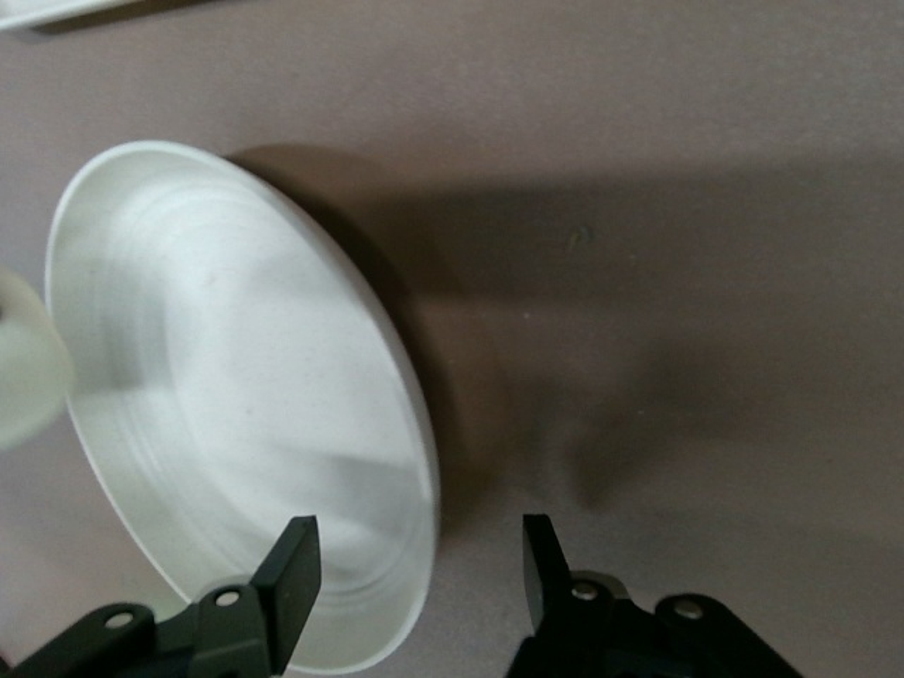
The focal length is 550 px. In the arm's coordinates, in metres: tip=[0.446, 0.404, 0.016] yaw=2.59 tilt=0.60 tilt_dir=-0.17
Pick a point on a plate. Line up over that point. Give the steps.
Plate: at (246, 399)
Going straight down, the gripper lands at: (428, 531)
Error right in the picture ≈ -0.094 m
Error up in the picture ≈ 0.019 m
Picture right, in the arm's axes = (cos(yaw), sin(yaw)) = (cos(2.59), sin(2.59)) = (-0.852, 0.524)
Picture up, in the arm's axes = (-sin(yaw), cos(yaw)) = (-0.524, -0.852)
Move = error right · picture right + error up · picture up = -0.094 · (-0.852, 0.524) + 0.019 · (-0.524, -0.852) = (0.070, -0.065) m
Goal = tip + move = (0.446, 0.404) + (0.070, -0.065) = (0.516, 0.339) m
Distance to move = √(0.070² + (-0.065)²) = 0.096 m
Already lined up (within 0.02 m)? 0.096 ≥ 0.02, so no
